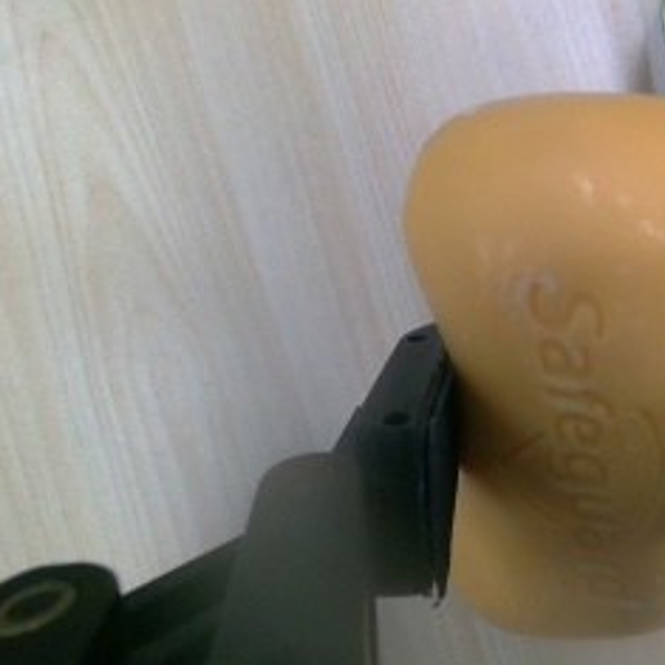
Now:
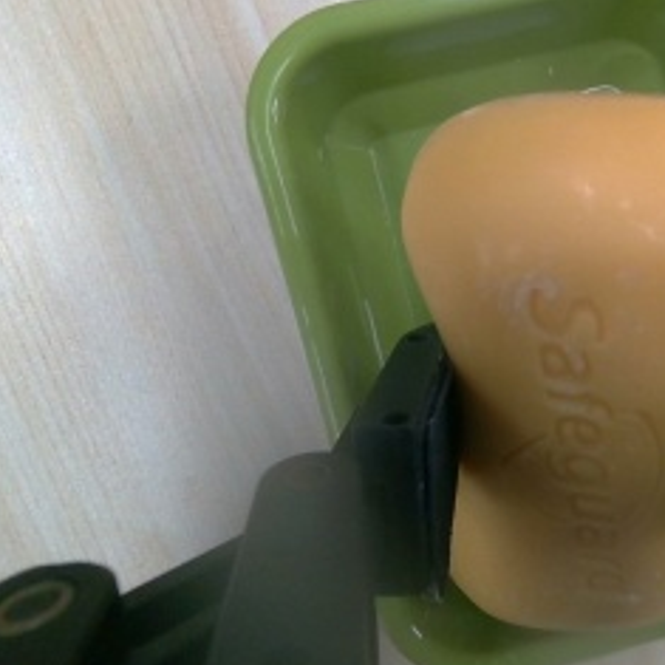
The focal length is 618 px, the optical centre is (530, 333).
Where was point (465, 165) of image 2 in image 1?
moved
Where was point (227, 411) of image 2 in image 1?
hidden
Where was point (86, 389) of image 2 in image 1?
hidden
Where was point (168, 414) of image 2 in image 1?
hidden
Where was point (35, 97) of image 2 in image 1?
out of view
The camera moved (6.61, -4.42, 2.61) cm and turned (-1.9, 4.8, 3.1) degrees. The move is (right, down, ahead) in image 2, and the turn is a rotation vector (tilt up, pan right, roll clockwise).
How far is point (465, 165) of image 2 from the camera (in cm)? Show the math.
Match in image 1: it moved, so can't triangulate
Depth by eye: about 7.3 cm
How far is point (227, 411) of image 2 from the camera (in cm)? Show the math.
Match in image 1: hidden, so can't triangulate
Depth by eye: about 14.6 cm
